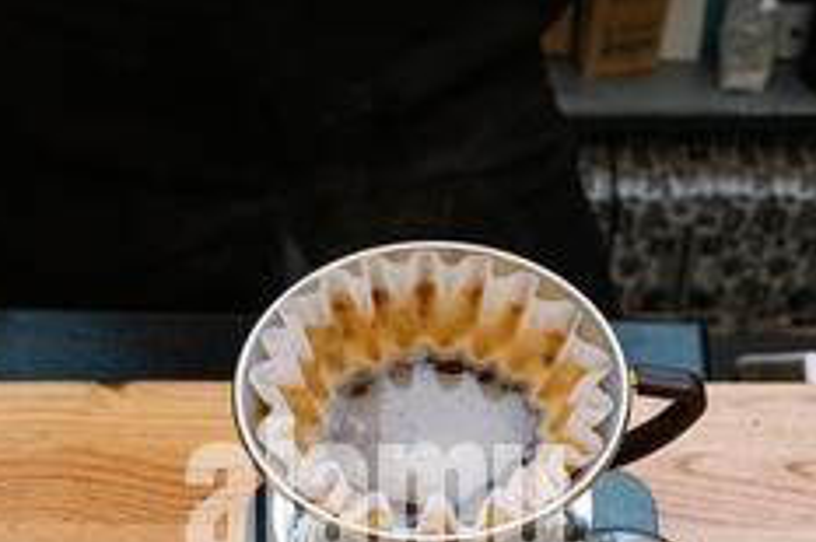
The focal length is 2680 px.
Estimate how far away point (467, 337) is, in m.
0.794
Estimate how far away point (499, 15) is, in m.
1.175
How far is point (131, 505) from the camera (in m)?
0.948
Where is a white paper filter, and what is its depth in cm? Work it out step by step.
Position in the image: (436, 330)
Edges: (250, 379), (607, 389)
Size in pixels = √((607 - 250)² + (389 - 379)²) = 357 px
Physical size ≈ 10.5 cm
Depth = focal length · physical size / size in pixels = 2680 · 10.5 / 357 = 78.8 cm
